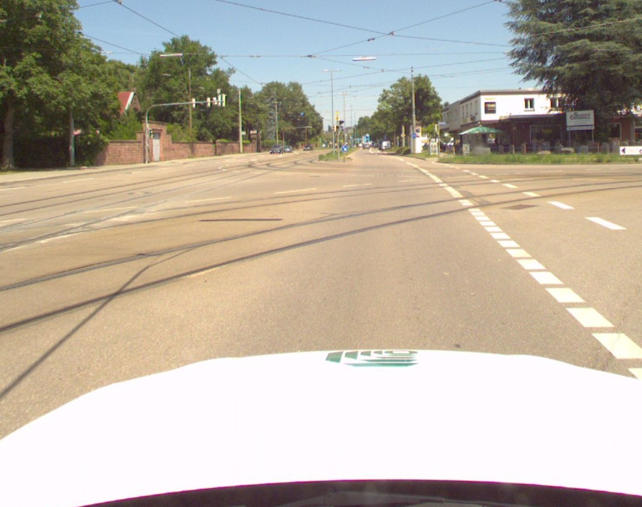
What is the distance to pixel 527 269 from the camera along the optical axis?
22.3 ft

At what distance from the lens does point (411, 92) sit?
72.1 m

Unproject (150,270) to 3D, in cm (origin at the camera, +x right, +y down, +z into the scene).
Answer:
(-205, 17, 729)

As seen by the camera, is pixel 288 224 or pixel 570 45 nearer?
pixel 288 224

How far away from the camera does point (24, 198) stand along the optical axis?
1972 centimetres

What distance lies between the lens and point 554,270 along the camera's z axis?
665cm

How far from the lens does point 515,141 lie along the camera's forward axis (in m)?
57.1

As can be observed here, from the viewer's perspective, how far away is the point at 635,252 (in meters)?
7.45

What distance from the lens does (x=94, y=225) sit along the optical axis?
1215 centimetres

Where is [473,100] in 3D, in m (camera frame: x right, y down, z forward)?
(17.99, -17.42, 62.94)

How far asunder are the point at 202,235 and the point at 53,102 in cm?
3002

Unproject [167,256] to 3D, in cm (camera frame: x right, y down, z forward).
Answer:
(-210, 0, 825)

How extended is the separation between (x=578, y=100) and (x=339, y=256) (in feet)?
152

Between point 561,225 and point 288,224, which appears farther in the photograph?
point 288,224

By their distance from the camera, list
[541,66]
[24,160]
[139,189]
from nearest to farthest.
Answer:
1. [139,189]
2. [24,160]
3. [541,66]

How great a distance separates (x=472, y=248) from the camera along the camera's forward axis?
26.6 feet

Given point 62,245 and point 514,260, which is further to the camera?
point 62,245

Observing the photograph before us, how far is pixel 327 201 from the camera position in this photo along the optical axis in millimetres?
15035

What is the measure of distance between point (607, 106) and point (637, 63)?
13.5ft

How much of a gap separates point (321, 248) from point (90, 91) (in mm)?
34433

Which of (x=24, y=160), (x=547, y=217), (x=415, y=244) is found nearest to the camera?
(x=415, y=244)

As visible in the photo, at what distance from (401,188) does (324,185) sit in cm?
308

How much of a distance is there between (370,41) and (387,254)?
1386 cm
